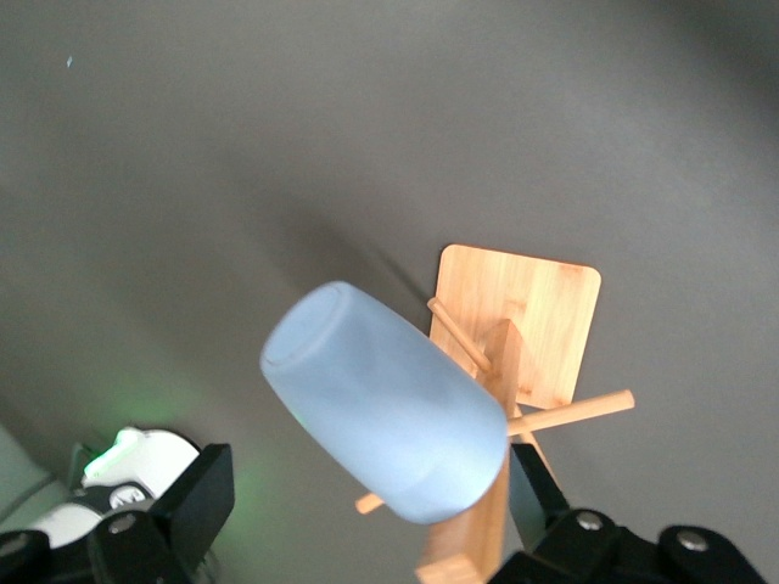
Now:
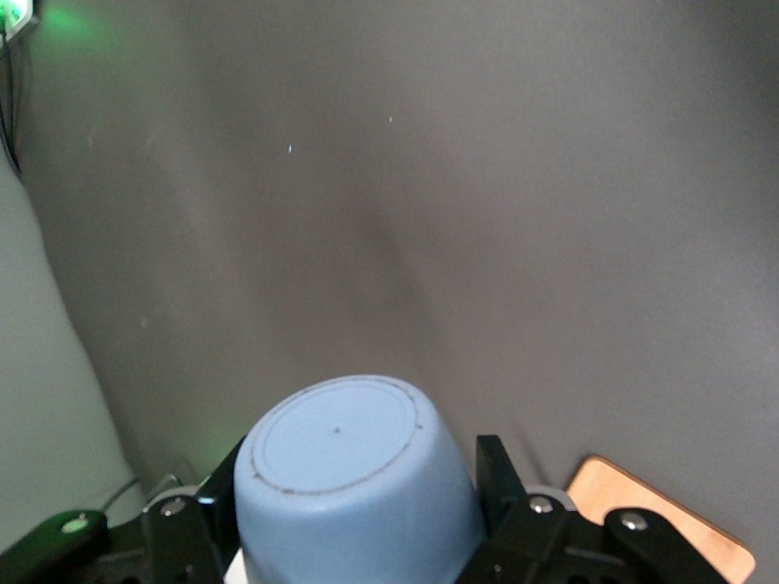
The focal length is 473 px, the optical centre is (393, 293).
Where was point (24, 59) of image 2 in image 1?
out of view
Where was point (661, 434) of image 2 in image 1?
[494, 197]
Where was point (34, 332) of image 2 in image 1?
out of view
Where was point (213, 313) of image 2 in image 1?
[59, 264]
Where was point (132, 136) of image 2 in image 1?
out of view
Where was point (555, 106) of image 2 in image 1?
out of view
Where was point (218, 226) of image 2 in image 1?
[27, 171]
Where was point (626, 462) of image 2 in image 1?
[475, 237]
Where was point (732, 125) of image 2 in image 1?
out of view
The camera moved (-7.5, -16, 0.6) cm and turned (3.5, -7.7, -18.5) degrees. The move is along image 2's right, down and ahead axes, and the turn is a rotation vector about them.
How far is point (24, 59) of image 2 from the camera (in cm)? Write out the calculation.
Same point in image 1: out of view, so can't triangulate
Depth by eye ≈ 86.4 cm
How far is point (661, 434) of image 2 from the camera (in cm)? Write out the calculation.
Same point in image 1: (494, 197)
Lens distortion: small
Without the rotation = (494, 197) rotated by (-3.5, 7.7, 18.5) degrees = (583, 271)
Parallax in y = 271 - 434 = -163 px
Pixels from centre = 271 - 293 = -22 px
Depth = (focal length · move down - pixels from centre · move ahead) / parallax = (473 · (-16) - (-22) · 0.6) / (-163) = (-7568 - (-13.2)) / (-163) = -7554.8 / (-163) = 46.3 cm
